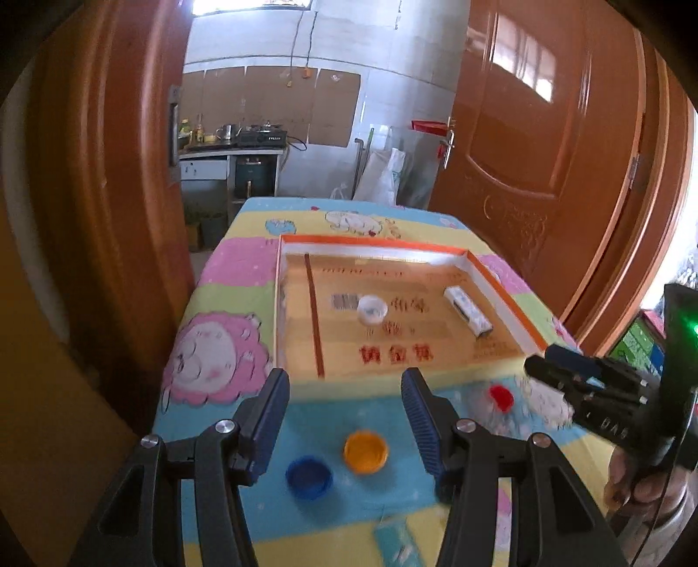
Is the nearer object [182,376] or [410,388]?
[410,388]

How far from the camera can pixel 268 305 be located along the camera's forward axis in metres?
0.277

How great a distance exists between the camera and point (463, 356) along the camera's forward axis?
260 millimetres

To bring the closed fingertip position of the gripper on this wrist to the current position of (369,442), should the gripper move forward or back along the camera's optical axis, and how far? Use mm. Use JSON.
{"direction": "forward", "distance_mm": 40}

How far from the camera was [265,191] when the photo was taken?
163.8 centimetres

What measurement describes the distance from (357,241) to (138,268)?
0.914 ft

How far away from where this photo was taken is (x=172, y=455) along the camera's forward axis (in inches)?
2.44

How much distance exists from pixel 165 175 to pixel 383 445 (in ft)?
0.941

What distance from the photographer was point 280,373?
0.114 m

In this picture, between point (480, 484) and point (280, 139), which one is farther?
point (280, 139)

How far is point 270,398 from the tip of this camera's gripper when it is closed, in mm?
46

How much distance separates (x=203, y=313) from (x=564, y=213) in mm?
813

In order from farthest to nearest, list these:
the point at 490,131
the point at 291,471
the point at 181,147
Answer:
the point at 181,147
the point at 490,131
the point at 291,471

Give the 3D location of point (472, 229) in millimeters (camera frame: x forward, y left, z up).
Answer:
(907, -477, 287)

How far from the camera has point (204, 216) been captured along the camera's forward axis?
168.6cm

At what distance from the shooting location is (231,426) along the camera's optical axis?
7.5 centimetres

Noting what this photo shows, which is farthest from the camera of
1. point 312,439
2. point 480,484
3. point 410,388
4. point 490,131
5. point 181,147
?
point 181,147

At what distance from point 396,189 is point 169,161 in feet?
5.141

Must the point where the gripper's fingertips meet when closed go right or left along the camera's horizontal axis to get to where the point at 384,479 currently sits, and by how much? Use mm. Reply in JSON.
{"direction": "right", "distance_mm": 27}

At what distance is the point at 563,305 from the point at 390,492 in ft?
2.258

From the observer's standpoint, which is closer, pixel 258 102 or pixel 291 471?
pixel 291 471

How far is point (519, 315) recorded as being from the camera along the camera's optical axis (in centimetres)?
29.9

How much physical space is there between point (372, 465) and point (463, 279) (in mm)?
314

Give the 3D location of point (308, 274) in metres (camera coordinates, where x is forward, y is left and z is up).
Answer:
(0.324, 0.047, 0.037)

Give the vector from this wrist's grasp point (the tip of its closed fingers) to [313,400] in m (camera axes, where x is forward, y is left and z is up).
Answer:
(0.064, 0.025, -0.038)

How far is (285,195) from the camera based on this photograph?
2.018 meters

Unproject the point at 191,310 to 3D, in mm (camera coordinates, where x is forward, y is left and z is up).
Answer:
(245, 161, -5)
